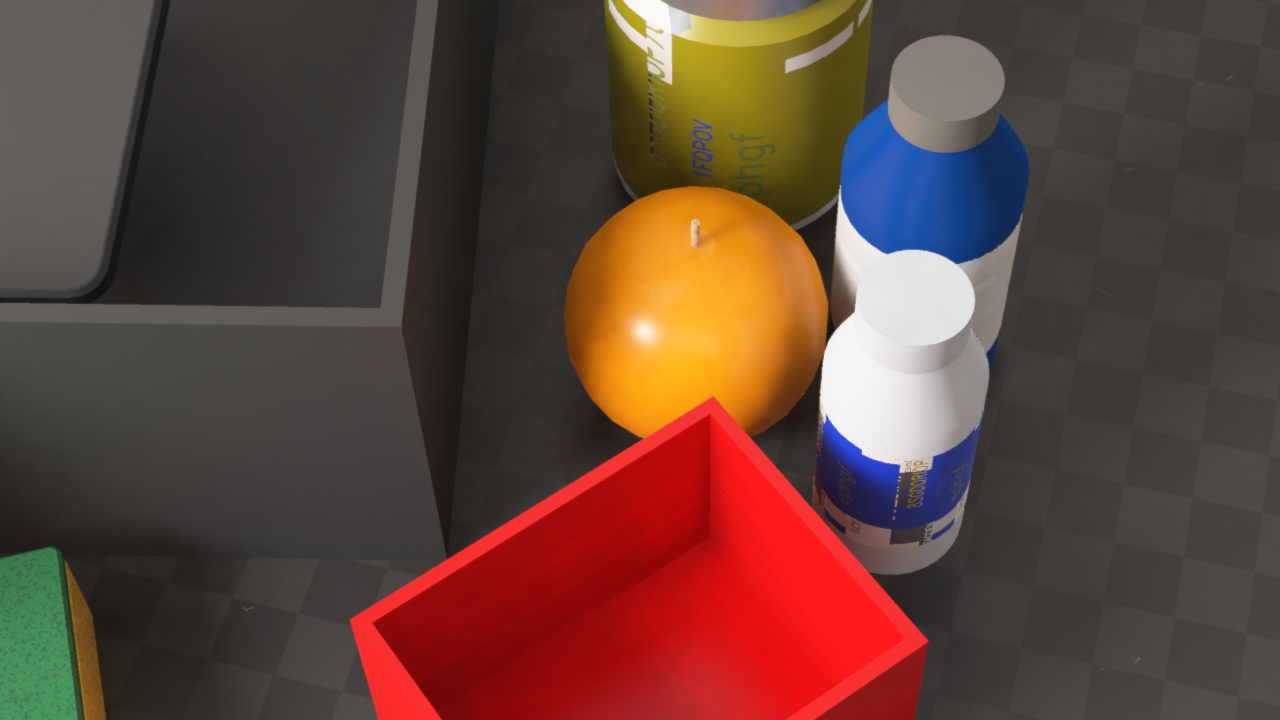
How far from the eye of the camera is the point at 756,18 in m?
0.62

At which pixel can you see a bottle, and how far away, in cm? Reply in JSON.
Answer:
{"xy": [935, 178], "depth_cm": 59.8}

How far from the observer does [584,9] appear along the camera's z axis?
77.0 cm

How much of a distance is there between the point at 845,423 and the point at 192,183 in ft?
0.83

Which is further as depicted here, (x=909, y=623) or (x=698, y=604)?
(x=698, y=604)

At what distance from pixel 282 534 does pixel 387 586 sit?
0.03 m

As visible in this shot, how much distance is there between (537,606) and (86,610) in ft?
0.43

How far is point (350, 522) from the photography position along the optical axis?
24.91 inches

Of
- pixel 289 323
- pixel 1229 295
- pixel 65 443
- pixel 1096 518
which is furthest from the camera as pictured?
pixel 1229 295

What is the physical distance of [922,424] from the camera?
1.903 ft

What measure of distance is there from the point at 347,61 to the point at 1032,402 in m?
0.26

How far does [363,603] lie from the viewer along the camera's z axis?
64.3 centimetres

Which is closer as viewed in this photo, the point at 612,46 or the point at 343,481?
the point at 343,481

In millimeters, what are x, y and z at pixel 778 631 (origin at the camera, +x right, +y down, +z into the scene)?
(39, 77, 631)

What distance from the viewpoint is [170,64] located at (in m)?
0.76

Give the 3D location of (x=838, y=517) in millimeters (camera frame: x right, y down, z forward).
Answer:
(56, 45, 630)

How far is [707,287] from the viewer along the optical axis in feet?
2.02

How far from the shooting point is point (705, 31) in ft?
2.06
